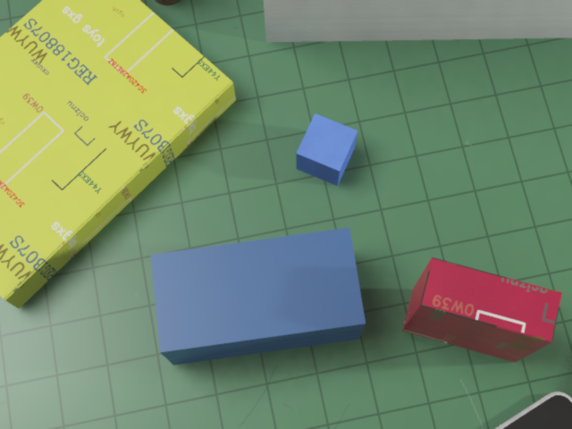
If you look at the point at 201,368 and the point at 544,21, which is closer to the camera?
the point at 201,368

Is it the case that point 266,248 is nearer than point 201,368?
Yes

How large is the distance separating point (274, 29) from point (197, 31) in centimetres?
5.8

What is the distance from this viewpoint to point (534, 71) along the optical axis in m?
0.610

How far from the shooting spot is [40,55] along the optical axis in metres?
0.586

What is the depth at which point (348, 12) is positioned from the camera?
581 mm

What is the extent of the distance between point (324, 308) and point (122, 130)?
17.8cm

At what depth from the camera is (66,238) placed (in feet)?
1.805

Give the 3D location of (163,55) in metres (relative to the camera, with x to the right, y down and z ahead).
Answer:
(-0.081, -0.104, 0.585)

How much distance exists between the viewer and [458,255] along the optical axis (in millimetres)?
574

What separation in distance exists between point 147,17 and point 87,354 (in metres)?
0.224

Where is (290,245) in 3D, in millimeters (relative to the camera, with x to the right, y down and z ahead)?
(2, 18, 517)

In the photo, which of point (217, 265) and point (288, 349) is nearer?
point (217, 265)

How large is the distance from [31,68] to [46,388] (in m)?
0.206

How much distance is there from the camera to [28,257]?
54.7 cm

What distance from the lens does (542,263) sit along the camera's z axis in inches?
22.50

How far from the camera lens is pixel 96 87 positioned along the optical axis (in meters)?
0.579
